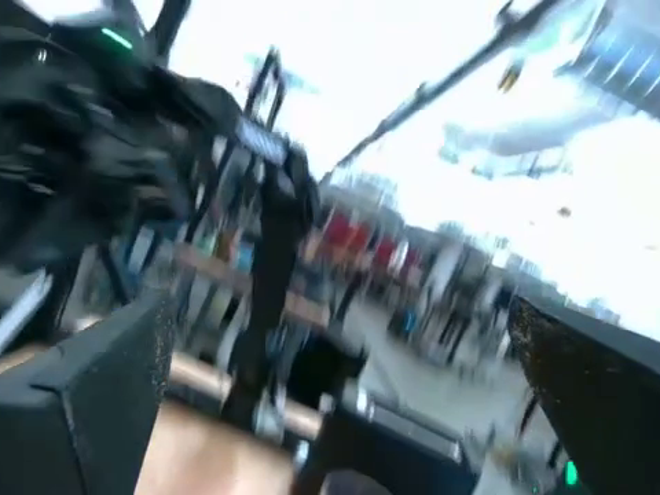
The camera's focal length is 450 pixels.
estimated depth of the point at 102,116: 0.330 meters.
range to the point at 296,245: 0.644 meters.
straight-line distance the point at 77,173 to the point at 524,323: 0.309 meters.
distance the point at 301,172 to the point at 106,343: 0.528 meters.
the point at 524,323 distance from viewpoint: 0.099 meters.
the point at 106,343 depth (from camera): 0.074 meters.
